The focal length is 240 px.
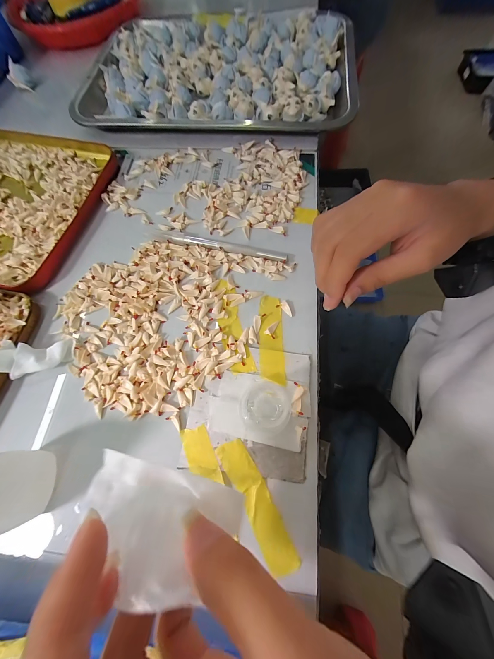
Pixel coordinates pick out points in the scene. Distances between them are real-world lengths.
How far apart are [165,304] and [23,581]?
20.7 centimetres

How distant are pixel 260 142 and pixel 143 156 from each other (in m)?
0.15

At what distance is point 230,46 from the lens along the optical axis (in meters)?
0.33

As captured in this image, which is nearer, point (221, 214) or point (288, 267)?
point (288, 267)

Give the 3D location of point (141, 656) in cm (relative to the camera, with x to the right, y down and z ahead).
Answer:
(-3.9, 12.2, 8.9)

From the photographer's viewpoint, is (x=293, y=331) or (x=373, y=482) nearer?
(x=293, y=331)

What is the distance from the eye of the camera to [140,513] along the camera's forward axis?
0.10 m

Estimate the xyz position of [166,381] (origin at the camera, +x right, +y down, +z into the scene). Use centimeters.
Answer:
(-6.5, 4.3, 19.5)

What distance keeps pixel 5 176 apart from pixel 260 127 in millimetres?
314

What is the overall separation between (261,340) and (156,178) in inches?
9.22

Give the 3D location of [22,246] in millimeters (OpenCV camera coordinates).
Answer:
(-230, -85, 246)

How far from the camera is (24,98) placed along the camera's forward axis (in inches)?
14.43

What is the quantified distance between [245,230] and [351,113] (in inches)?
7.18

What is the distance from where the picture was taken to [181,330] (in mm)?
212

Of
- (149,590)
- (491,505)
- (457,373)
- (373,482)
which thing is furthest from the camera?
(373,482)

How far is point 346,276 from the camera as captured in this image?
16.4 cm

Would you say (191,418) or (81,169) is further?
(81,169)

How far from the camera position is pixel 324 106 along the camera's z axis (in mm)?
292

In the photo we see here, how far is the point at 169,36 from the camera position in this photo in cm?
35.5

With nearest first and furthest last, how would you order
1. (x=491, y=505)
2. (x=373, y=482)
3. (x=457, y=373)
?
(x=491, y=505) → (x=457, y=373) → (x=373, y=482)

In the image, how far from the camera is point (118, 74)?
12.69 inches

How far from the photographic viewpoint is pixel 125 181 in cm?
28.3

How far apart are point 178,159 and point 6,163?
216mm
